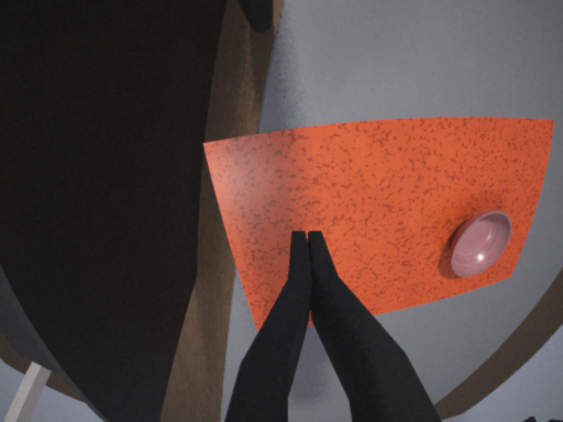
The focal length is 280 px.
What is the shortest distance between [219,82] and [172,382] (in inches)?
100.65

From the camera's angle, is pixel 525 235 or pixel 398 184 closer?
pixel 398 184

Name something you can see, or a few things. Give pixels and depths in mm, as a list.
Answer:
- bowl (479, 242): 305 mm

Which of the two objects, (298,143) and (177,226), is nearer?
(298,143)

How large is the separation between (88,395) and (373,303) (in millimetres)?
476

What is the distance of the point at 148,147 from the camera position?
511 mm

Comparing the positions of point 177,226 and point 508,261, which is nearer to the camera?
point 508,261

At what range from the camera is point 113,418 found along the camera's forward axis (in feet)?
1.235

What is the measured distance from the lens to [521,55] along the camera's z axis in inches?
7.49

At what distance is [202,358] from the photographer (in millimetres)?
1873

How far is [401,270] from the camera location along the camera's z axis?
1.066 feet

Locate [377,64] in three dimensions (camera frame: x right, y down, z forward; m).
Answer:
(0.085, -0.129, 0.209)

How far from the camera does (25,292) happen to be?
0.190 m

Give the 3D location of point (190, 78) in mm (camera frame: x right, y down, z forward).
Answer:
(-255, -372, 685)

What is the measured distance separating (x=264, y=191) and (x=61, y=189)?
24.0cm

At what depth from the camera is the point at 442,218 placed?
288mm

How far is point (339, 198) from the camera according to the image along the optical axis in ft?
0.892

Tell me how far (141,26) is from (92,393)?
609 mm
